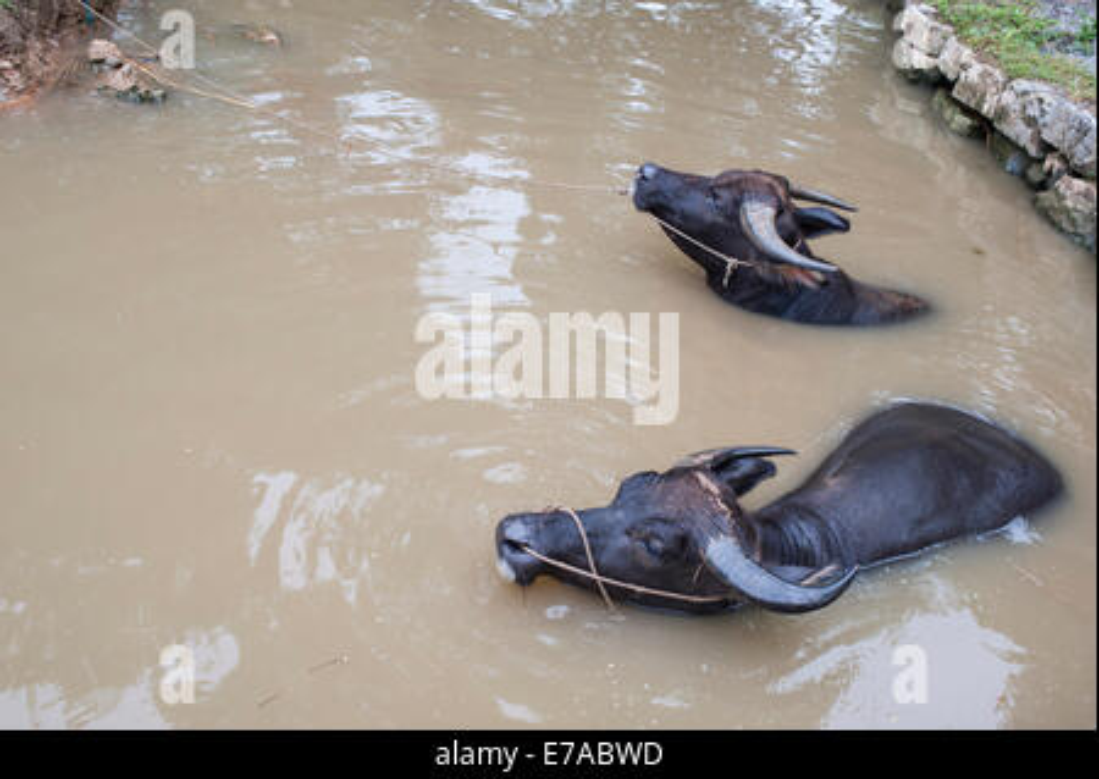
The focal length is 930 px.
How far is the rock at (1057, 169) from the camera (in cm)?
580.9
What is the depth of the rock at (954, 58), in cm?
699.2
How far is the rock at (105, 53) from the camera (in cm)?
639.5
